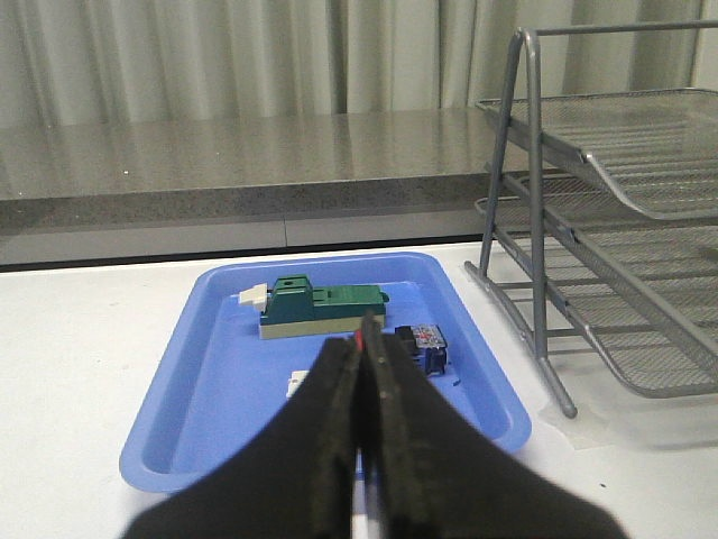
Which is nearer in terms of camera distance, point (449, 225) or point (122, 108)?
point (449, 225)

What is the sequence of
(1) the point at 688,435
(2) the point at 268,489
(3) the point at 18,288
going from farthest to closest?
(3) the point at 18,288
(1) the point at 688,435
(2) the point at 268,489

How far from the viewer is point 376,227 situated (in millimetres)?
739

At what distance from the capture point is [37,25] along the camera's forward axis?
119.3cm

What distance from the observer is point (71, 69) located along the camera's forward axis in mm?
1242

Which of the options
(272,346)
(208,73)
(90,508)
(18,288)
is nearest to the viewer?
(90,508)

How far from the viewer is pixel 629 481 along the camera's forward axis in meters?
0.354

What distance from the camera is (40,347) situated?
0.534 meters

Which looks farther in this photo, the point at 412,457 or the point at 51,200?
the point at 51,200

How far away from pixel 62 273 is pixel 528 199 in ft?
1.880

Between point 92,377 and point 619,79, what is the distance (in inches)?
51.93

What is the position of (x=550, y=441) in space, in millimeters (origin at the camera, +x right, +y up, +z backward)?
(134, -139, -390)

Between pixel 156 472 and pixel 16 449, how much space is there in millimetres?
137

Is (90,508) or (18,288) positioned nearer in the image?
(90,508)

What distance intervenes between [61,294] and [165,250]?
5.27 inches

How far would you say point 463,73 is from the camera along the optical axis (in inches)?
51.28

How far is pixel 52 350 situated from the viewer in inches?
20.82

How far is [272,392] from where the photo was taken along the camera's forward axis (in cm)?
44.8

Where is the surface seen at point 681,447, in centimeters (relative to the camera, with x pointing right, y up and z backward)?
(21.9, -13.8, -37.8)

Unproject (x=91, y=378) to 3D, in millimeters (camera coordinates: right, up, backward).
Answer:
(-234, -117, -482)

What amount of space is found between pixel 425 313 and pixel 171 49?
102.5cm

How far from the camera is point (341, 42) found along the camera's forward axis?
128.4 centimetres

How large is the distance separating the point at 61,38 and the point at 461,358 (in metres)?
1.186
